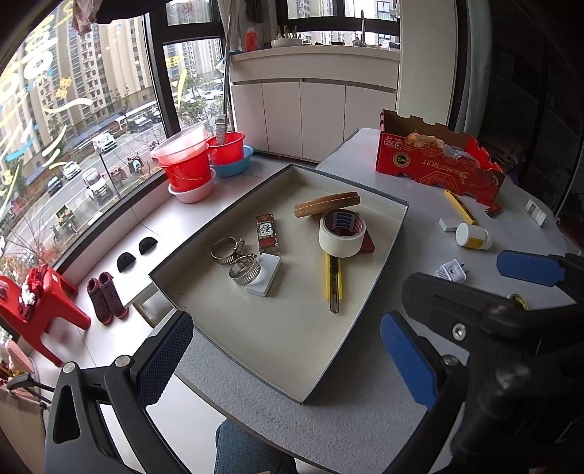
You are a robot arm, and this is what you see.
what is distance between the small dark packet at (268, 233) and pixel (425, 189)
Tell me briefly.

Just about 12.7 inches.

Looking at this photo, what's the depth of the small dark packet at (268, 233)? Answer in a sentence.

I'd say 11.1 inches.

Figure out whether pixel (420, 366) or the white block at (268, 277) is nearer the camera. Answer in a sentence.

Pixel (420, 366) is nearer.

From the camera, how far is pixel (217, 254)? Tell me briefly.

About 10.9 inches.

